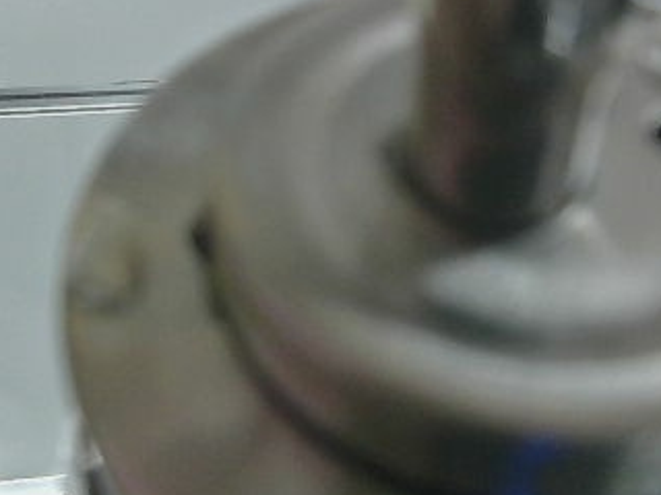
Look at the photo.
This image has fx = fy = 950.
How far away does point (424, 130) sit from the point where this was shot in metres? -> 0.115
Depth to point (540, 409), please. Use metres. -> 0.104
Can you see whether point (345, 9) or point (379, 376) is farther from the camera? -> point (345, 9)
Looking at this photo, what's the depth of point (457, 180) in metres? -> 0.116
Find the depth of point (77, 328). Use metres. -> 0.121
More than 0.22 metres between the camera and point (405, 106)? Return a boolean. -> false
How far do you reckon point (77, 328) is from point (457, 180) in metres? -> 0.051
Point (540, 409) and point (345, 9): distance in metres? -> 0.066
